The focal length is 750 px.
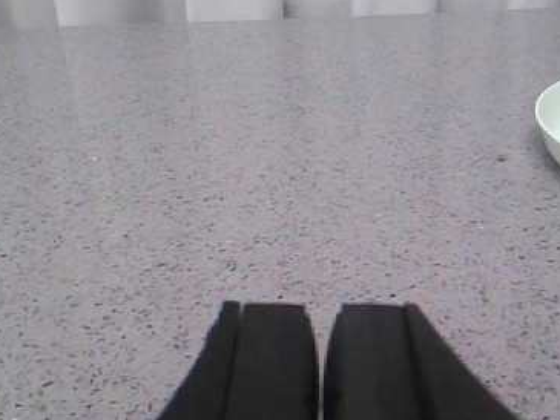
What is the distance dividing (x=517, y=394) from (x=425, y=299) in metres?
0.055

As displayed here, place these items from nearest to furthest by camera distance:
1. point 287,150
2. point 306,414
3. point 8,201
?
point 306,414
point 8,201
point 287,150

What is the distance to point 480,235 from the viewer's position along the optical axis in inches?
12.03

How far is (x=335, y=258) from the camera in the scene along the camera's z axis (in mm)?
298

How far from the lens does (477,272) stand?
28.1 cm

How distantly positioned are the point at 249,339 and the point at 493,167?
11.32 inches

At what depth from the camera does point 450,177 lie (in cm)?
35.8

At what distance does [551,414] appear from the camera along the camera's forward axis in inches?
8.34

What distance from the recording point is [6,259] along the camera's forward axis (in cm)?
31.6

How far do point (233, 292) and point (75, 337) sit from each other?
5.6cm

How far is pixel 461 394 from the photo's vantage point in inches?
3.42

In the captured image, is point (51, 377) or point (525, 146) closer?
point (51, 377)

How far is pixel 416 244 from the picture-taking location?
303 mm

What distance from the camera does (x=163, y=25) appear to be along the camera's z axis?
70.0 cm

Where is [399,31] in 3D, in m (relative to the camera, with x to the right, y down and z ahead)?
(0.101, -0.151, 0.627)

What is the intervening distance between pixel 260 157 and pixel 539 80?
210mm

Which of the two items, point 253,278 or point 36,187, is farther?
point 36,187

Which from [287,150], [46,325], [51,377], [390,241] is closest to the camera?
[51,377]

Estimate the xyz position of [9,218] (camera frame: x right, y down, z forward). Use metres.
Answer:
(-0.122, 0.004, 0.351)

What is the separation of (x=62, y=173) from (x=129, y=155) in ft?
0.121

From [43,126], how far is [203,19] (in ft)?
0.931

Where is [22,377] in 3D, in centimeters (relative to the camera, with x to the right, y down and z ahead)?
(-8.1, 5.3, 24.6)

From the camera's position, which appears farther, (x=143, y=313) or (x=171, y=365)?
(x=143, y=313)
